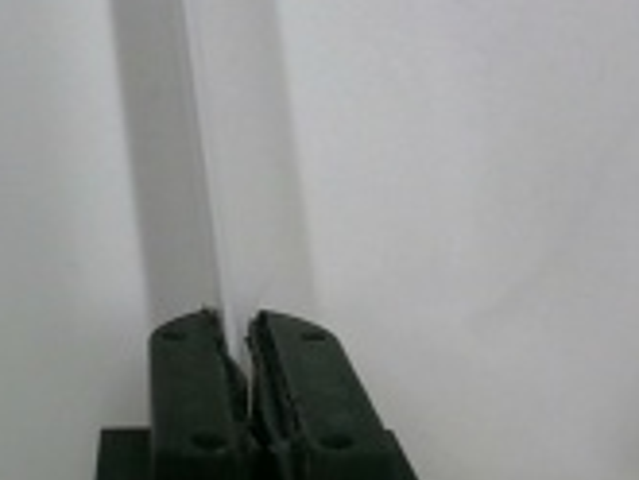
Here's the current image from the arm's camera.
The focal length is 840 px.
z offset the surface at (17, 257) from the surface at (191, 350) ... 6.1 centimetres.
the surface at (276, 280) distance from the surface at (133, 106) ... 4.7 centimetres.
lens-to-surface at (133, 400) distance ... 16.8 centimetres.
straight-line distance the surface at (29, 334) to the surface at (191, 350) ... 7.4 centimetres.
